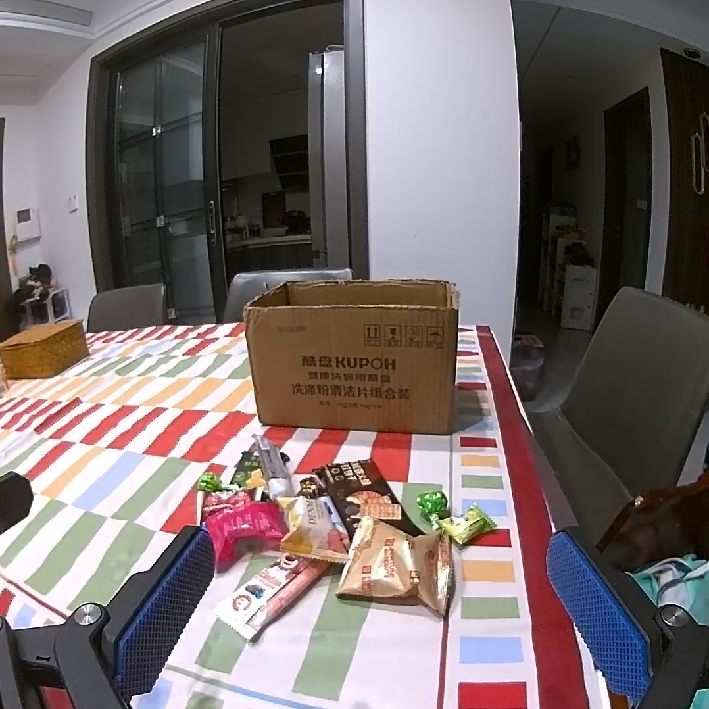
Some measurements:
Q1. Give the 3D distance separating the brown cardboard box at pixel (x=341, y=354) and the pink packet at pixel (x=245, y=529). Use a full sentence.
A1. Measured point to point, the brown cardboard box at pixel (x=341, y=354) and the pink packet at pixel (x=245, y=529) are 21.0cm apart.

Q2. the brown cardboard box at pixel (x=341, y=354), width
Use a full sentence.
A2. The true width of the brown cardboard box at pixel (x=341, y=354) is 22.7cm.

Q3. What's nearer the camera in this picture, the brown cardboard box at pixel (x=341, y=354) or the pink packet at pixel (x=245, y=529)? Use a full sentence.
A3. Between the brown cardboard box at pixel (x=341, y=354) and the pink packet at pixel (x=245, y=529), the one closer to the camera is the pink packet.

